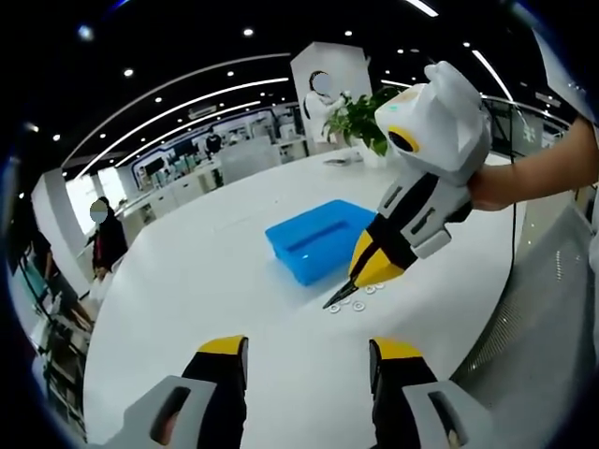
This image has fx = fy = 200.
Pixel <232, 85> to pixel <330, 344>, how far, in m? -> 5.218 metres
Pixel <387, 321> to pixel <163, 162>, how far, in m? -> 5.744 metres
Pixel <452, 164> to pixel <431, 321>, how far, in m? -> 0.188 metres
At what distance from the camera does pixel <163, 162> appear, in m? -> 3.781 metres
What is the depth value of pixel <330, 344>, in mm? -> 206 millimetres
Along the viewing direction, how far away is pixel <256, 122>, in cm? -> 458.6 centimetres
